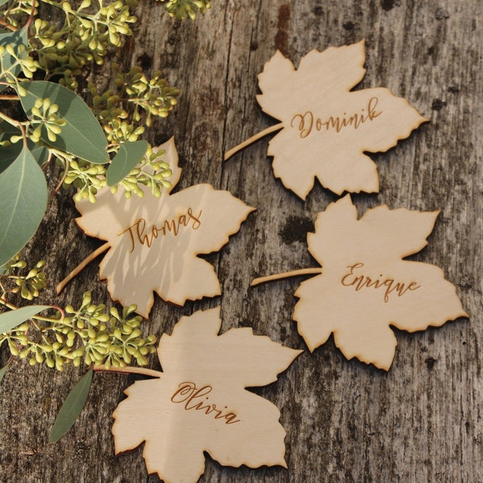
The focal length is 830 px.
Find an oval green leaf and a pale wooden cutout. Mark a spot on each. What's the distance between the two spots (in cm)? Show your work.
Oval green leaf: pixel (75, 117), depth ≈ 34.7 cm
Pale wooden cutout: pixel (369, 282), depth ≈ 37.7 cm
Difference across the image ≈ 14.5 cm
Depth difference = 37.7 - 34.7 = 3.0 cm
Total distance = √(difference across the image² + depth difference²) = √(14.5² + 3.0²) = 14.8 cm
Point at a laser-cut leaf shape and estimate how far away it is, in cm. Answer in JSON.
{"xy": [163, 239], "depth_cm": 39.3}
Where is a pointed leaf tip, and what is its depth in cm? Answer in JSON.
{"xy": [71, 407], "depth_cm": 35.4}
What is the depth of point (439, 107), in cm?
40.6
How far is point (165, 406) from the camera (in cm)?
37.0
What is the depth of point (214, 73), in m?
0.424
